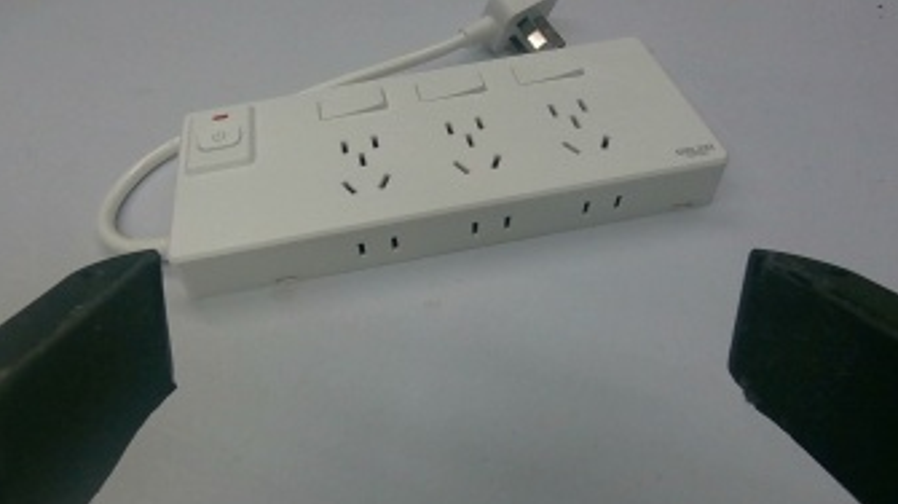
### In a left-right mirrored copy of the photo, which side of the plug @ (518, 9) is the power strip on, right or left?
Right.

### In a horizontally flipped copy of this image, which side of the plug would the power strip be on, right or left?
Right.

